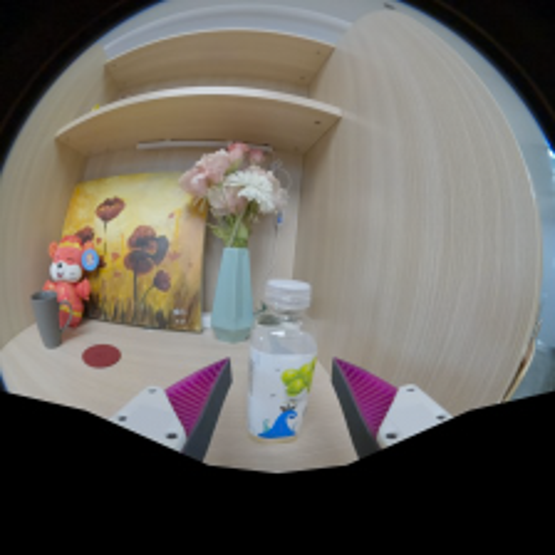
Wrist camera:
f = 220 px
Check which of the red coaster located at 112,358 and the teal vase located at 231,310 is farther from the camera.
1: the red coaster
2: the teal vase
2
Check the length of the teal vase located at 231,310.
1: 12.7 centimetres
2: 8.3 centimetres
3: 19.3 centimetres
3
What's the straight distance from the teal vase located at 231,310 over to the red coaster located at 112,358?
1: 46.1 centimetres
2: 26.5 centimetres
2
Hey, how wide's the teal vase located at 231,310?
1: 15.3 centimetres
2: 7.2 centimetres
2
